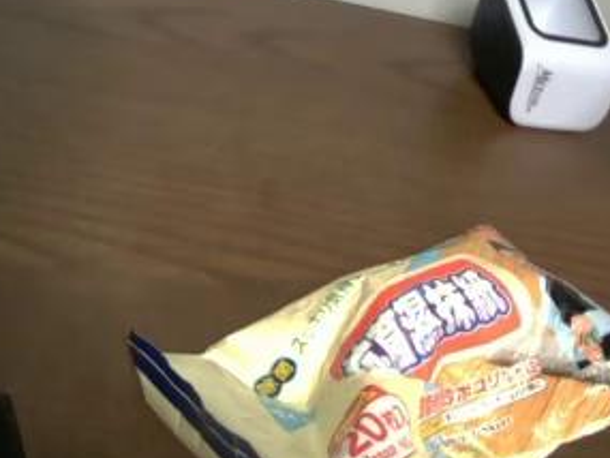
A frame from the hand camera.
1. Estimate how far from the lens the spot at pixel (86, 287) is. Measure in cm. Digits only.
30.7
2. What distance is there between the spot at pixel (86, 287) and the spot at pixel (272, 236)? Measure in cm. Digits only.
9.5
3. Which one is more in the foreground, the spot at pixel (272, 236) or the spot at pixel (221, 108)?
spot at pixel (272, 236)
4. How far back from the lens is the spot at pixel (200, 429)? Measure in cm. Digits only.
25.1
5. Is it the case that the spot at pixel (591, 148) lies farther from the camera than the spot at pixel (131, 317)?
yes
6. The spot at pixel (313, 93): less than 80 centimetres from camera?
yes
